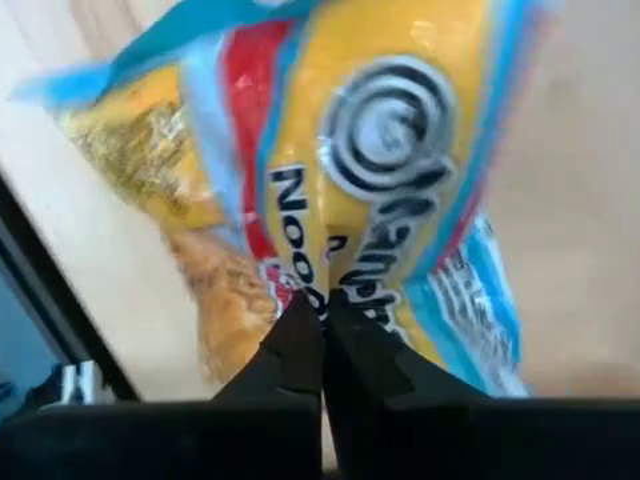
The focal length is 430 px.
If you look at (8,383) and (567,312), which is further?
(8,383)

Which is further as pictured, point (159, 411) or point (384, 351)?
point (384, 351)

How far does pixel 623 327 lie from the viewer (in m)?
0.189

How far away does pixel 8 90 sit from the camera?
6.58 inches

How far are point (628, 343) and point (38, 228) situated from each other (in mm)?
267

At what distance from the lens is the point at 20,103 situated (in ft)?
0.555

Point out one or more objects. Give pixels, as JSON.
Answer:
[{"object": "blue-edged packet", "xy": [396, 200]}]

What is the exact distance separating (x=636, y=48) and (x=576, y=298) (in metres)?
0.094

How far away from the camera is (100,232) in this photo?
0.623 feet

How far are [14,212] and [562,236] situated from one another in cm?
23.8

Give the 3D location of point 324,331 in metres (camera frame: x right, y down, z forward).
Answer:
(0.001, 0.018, 0.087)

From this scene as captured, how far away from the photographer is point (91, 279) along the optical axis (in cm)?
20.0

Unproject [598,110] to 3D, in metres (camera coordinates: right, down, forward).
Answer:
(0.097, -0.046, 0.158)

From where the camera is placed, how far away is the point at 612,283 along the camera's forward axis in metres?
0.182

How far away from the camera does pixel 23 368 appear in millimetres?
1245

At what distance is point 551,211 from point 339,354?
5.05 inches

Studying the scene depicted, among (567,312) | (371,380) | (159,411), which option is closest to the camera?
(159,411)

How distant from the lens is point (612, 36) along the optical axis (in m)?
0.149
